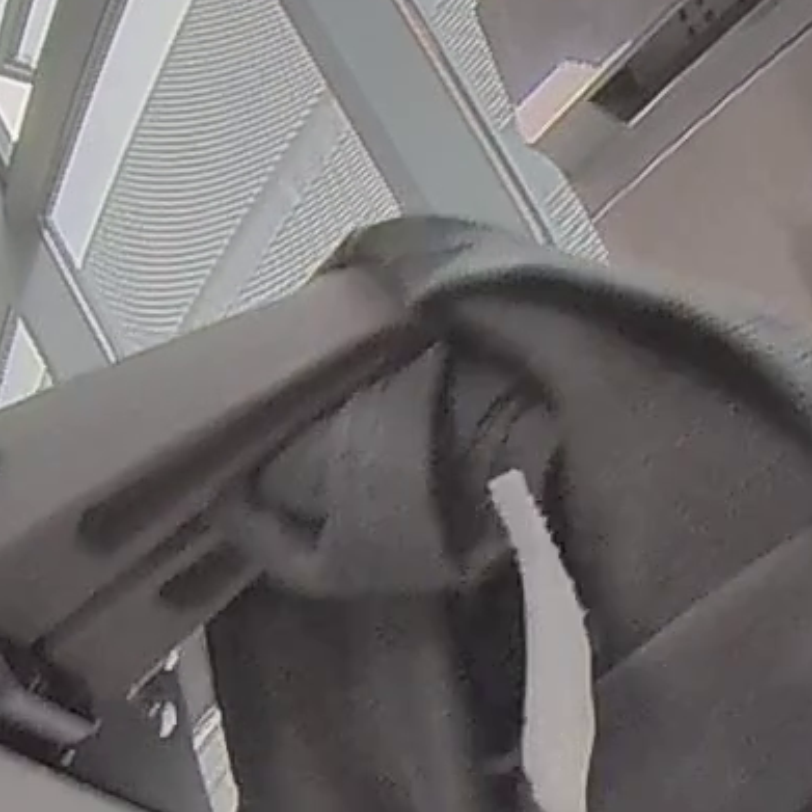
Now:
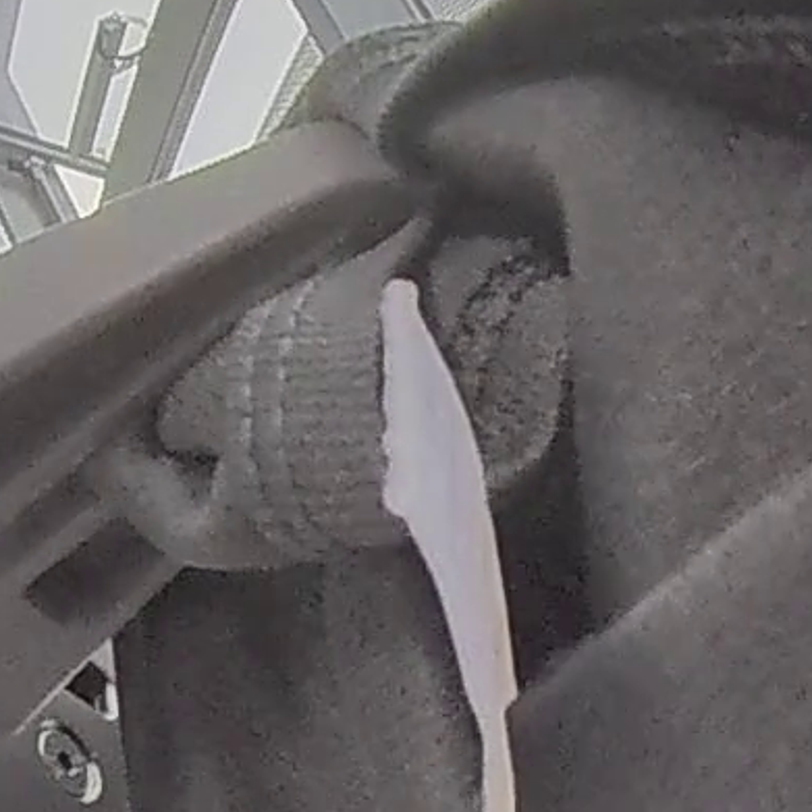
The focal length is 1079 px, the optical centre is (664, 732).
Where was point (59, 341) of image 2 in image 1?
[213, 435]
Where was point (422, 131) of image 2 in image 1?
[446, 306]
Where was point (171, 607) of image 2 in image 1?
[252, 606]
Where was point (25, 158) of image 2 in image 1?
out of view
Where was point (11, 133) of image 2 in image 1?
out of view
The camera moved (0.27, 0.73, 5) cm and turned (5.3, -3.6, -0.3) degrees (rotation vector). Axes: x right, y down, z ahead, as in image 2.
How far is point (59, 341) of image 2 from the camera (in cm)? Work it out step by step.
Match in image 1: (213, 435)
Lens distortion: too large to triangulate
Estimated depth: about 7.7 cm
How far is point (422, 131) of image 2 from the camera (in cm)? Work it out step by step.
Match in image 1: (446, 306)
Lens distortion: too large to triangulate
Estimated depth: about 7.6 cm
